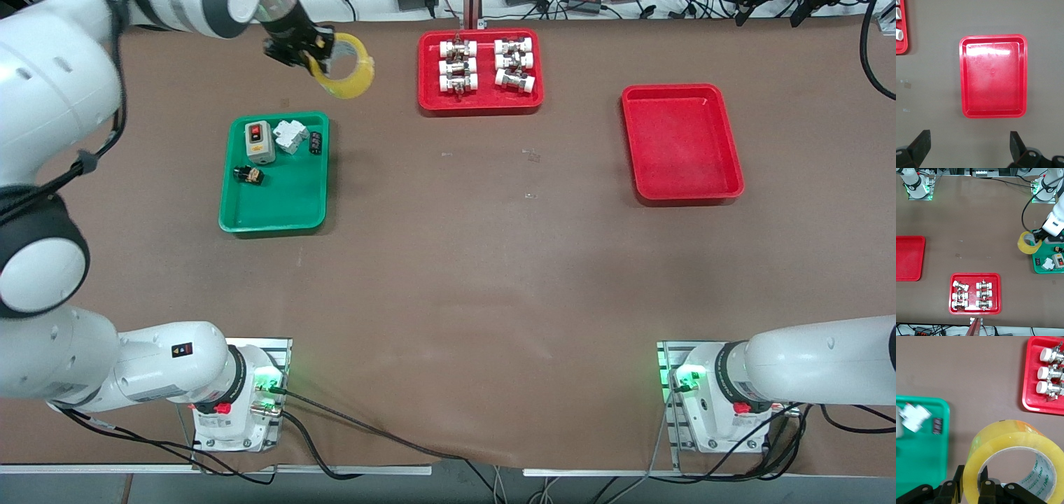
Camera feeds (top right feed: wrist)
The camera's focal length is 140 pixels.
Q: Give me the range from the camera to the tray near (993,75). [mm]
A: Around 566 millimeters.
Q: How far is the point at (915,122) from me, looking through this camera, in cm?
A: I'd say 60.7 centimeters.
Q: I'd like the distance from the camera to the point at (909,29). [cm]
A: About 55.2 centimeters.
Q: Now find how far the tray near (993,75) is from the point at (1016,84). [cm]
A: 10.7 centimeters or so.
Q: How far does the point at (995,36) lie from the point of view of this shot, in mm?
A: About 519 millimeters.
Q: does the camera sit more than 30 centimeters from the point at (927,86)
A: yes
